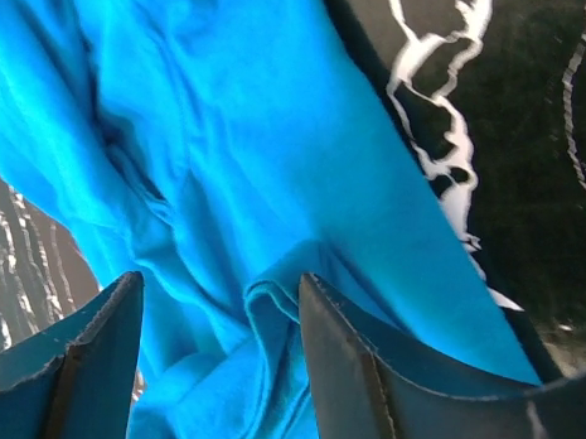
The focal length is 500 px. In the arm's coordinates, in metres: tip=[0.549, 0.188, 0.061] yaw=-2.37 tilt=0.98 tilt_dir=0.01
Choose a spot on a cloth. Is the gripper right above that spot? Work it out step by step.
Cloth: at (174, 101)
Where the gripper would land: (272, 266)
Offset right in the picture ≈ -0.063 m
Offset up in the picture ≈ 0.053 m
Picture right, in the arm's axes = (cos(yaw), sin(yaw)) = (cos(-2.37), sin(-2.37)) = (-0.717, -0.697)
Picture up, in the arm's axes = (-sin(yaw), cos(yaw)) = (0.697, -0.717)
Move = offset right × picture right + offset up × picture up = -0.063 × (-0.717, -0.697) + 0.053 × (0.697, -0.717) = (0.082, 0.006) m
New position = tip + move = (0.549, 0.188) + (0.082, 0.006) = (0.631, 0.194) m
Length of the move = √(0.082² + 0.006²) = 0.082 m
Lined up (within 0.02 m)? 0.082 ≥ 0.02, so no
